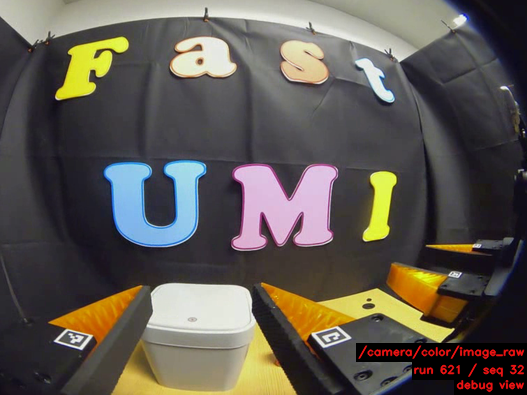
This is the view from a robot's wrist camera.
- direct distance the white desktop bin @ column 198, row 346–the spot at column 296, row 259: 55.0 centimeters.
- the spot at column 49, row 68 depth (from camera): 42.5 centimeters.
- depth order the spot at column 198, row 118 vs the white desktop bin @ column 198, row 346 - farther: The spot at column 198, row 118.
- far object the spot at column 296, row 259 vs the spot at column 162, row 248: The spot at column 296, row 259.
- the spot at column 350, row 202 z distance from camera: 80.1 centimeters.
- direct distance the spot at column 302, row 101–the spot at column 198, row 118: 38.7 centimeters.
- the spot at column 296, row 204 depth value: 73.8 centimeters.
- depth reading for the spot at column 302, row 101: 74.2 centimeters.
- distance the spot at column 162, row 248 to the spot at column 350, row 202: 68.9 centimeters.
